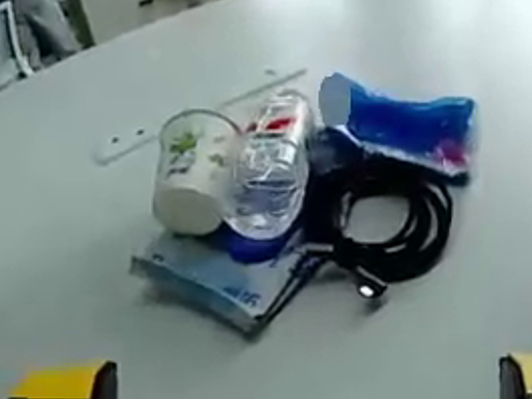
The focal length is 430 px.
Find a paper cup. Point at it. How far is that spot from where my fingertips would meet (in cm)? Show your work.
Where the fingertips would meet: at (287, 349), depth ≈ 12.4 cm
Paper cup: at (198, 142), depth ≈ 31.6 cm
Ahead = object depth - fingertip depth = 31.6 - 12.4 = 19.2 cm
Right of the fingertips ≈ -7.1 cm
Down from the fingertips ≈ -8.3 cm
Distance = √(ahead² + right² + down²) = √(19.2² + (-7.1)² + (-8.3)²) = 22.1 cm
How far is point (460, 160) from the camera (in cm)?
34.6
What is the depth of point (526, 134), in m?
0.383
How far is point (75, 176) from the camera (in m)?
0.441
